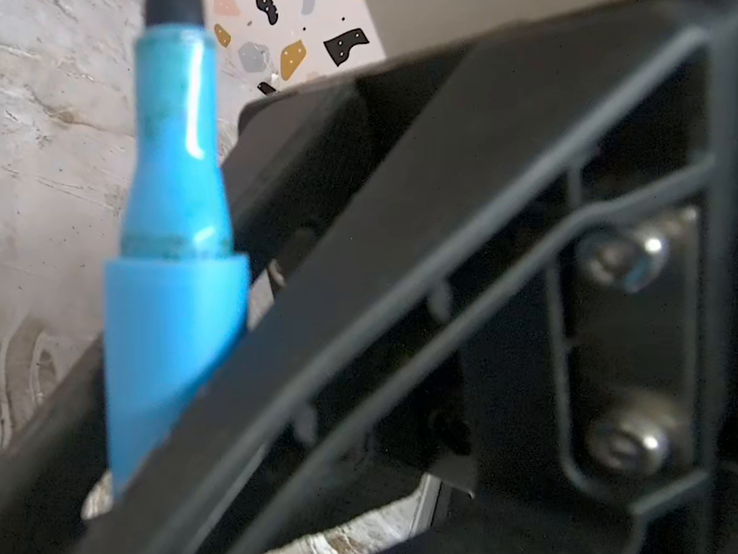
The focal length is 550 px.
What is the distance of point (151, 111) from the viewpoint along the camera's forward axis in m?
0.058

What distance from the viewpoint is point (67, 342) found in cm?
23.9

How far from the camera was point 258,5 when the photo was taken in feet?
2.065

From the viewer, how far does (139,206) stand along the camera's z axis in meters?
0.057

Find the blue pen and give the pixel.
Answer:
(171, 320)

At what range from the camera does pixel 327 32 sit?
62.8 cm

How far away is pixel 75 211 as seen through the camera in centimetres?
29.7

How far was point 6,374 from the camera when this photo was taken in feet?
0.681

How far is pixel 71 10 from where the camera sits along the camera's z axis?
17.21 inches
